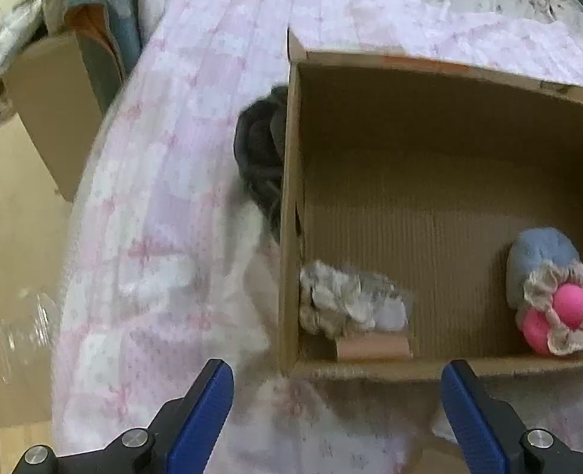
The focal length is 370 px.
Which of these is closer to the viewer: the frilly collar or point <405, 352>?

The frilly collar.

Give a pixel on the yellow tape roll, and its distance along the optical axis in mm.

I'd need a view that shows the yellow tape roll, and this one doesn't.

Can the camera see the crumpled grey-white cloth right now?

Yes.

How much extra depth does point <99, 55> have over point <286, 458>?

226 mm.

